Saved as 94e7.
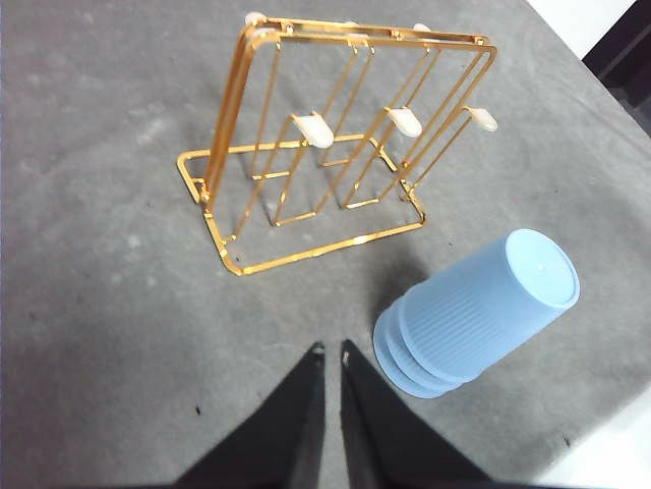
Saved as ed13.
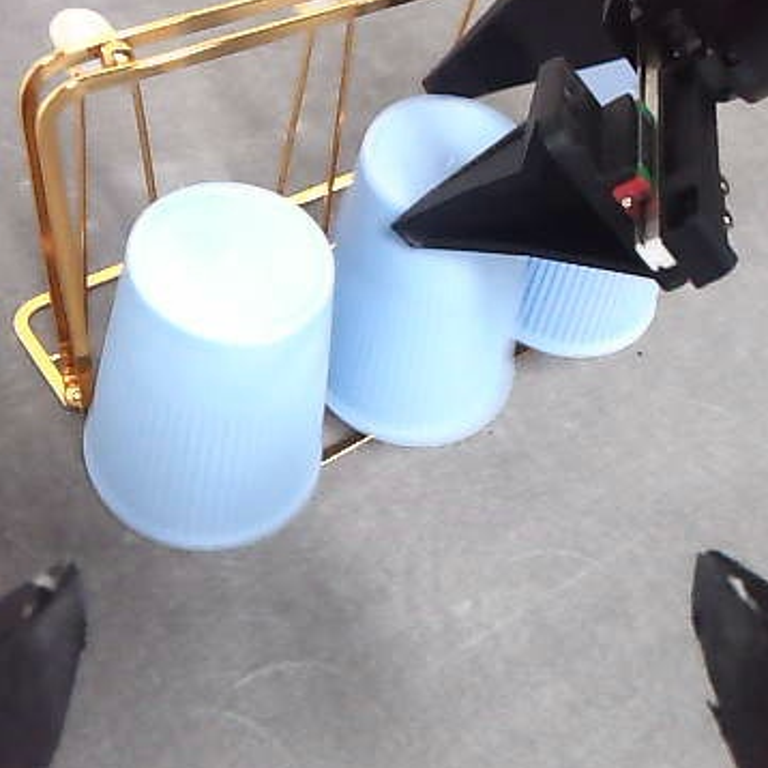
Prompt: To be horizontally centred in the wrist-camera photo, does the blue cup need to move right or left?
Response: right

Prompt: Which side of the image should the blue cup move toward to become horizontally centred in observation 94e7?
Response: left

